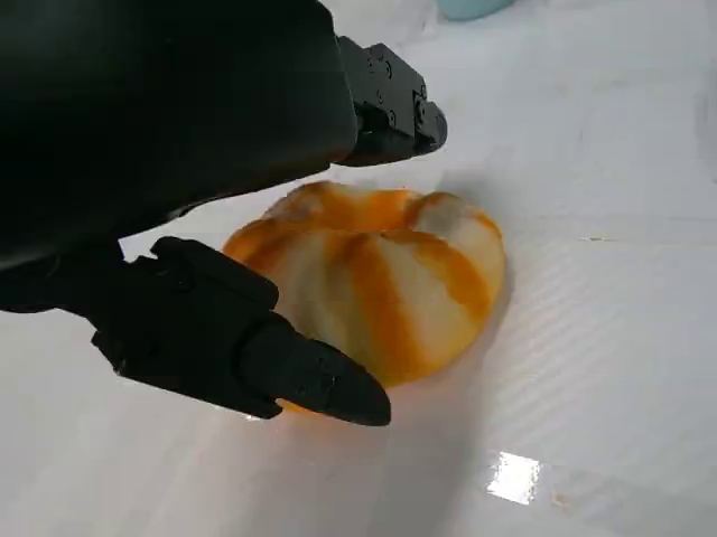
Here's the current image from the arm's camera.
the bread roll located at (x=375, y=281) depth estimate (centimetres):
13.3
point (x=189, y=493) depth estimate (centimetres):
16.2
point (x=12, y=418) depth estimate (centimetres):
23.0
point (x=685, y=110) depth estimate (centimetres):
18.9
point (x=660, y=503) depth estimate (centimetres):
10.8
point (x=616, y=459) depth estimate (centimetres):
11.8
